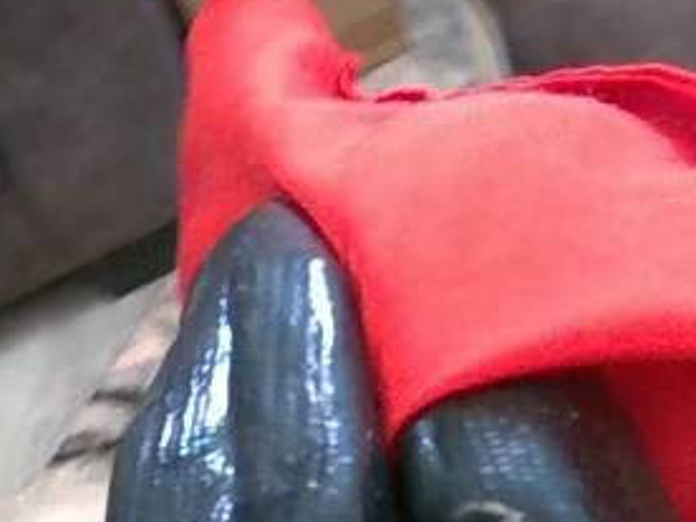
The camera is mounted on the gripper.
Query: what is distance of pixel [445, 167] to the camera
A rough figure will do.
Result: The camera is 7 cm from pixel [445, 167].
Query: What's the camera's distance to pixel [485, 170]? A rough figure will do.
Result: Close to 7 cm.
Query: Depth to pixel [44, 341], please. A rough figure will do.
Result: Close to 104 cm.
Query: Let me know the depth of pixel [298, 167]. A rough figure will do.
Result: It's 8 cm away.
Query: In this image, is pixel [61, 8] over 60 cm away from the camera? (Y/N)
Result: Y
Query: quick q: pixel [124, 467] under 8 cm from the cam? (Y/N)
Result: Y
